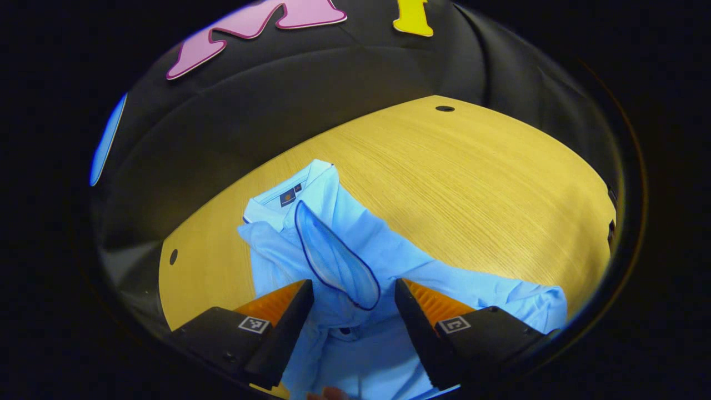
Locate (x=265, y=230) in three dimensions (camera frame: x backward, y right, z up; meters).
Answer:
(-0.215, -0.118, -0.041)

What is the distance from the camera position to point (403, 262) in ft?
0.493

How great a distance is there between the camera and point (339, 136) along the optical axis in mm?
348

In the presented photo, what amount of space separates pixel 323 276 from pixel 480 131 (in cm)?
36.7

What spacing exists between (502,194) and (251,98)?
1.409ft

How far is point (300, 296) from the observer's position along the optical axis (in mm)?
107

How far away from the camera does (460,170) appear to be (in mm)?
200

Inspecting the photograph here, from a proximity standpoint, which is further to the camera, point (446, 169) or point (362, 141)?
point (362, 141)

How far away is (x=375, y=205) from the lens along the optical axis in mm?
204

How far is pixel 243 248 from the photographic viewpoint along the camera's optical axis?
0.709 ft

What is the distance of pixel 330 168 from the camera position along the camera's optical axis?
0.269m

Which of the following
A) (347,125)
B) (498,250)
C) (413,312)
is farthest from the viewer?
(347,125)

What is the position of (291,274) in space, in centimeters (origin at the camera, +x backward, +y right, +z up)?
(-16.5, -6.5, -8.5)

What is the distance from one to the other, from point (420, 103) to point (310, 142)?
317 mm

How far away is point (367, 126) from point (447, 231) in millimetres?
298

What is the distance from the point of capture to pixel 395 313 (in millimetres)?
118

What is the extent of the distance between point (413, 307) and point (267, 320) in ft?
0.283

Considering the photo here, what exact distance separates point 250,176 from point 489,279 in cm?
45.5

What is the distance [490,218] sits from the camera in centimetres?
14.5

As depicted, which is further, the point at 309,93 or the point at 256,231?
the point at 309,93

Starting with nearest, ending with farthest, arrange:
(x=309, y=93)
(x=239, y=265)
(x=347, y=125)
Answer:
(x=239, y=265), (x=309, y=93), (x=347, y=125)

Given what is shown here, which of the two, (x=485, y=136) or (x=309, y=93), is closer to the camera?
(x=485, y=136)

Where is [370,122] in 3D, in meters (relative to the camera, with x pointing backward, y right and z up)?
(-0.362, 0.036, 0.206)
